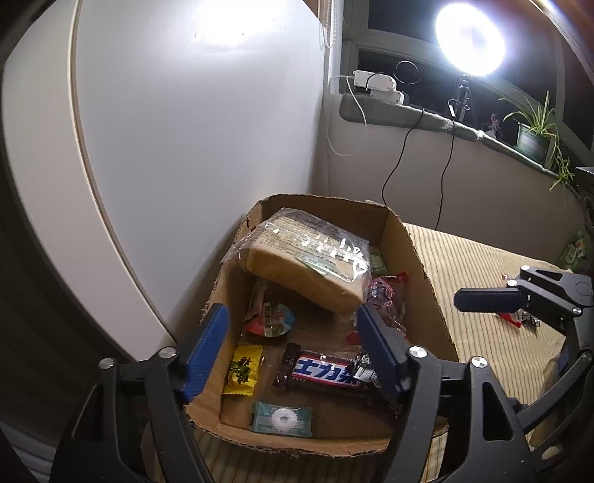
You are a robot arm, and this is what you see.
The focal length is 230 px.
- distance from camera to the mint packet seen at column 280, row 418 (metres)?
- Somewhere near 0.130 metres.
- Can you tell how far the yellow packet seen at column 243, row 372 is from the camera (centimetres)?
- Roughly 15.1 centimetres from the viewpoint.
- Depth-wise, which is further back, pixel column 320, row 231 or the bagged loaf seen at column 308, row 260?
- Pixel column 320, row 231, I'd say.
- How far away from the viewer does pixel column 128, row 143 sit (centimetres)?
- Roughly 9.3 centimetres from the viewpoint.
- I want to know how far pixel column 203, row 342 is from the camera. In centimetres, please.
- It's roughly 8.0 centimetres from the lens.
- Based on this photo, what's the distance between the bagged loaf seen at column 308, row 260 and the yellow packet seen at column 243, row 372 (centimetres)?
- My estimate is 10.4 centimetres.
